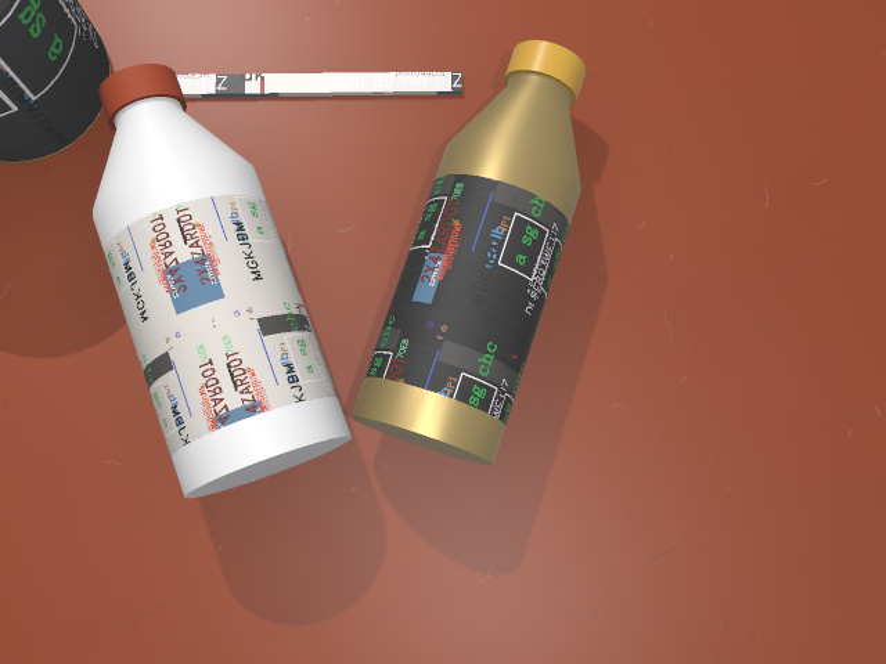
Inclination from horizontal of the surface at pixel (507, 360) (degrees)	47
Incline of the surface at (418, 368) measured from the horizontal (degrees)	19
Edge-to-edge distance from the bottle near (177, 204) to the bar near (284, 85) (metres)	0.015
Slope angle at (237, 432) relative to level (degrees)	5
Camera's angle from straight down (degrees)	11
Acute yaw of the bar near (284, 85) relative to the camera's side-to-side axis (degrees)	2
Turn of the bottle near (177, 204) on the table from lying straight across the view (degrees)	69
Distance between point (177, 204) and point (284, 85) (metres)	0.097
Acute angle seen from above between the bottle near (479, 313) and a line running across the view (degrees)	72
